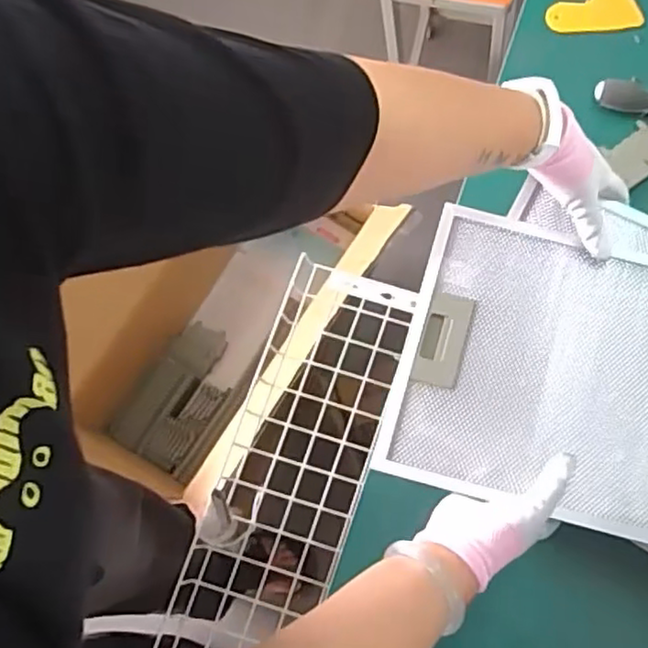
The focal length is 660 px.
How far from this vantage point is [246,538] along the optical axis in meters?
0.830

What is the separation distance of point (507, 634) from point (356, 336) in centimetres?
43.5

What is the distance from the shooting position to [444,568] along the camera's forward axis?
0.453 meters

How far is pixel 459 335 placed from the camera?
58.1 centimetres

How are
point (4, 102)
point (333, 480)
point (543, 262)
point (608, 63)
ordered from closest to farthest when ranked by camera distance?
point (4, 102)
point (543, 262)
point (608, 63)
point (333, 480)

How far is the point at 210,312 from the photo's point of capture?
131.5cm

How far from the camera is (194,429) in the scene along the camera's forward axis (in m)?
1.203

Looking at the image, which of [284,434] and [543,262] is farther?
[284,434]

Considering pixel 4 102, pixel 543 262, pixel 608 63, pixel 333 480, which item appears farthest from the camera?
pixel 333 480

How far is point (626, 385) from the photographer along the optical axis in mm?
565

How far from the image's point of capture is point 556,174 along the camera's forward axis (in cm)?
54.9

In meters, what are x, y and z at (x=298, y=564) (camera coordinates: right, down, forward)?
(-0.030, 0.300, 0.808)

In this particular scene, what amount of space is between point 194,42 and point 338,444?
59.5 cm

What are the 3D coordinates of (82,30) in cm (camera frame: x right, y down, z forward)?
(-8.8, -10.8, 27.7)

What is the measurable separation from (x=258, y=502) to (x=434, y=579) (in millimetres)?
432

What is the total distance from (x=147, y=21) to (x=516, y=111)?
0.909ft

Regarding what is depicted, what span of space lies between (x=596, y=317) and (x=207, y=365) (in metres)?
0.834

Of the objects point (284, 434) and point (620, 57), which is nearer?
point (620, 57)

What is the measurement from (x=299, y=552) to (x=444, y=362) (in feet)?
1.219

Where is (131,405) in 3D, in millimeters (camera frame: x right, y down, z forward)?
(-333, 151, 1233)

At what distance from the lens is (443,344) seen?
1.915 feet

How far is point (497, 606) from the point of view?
59.3cm
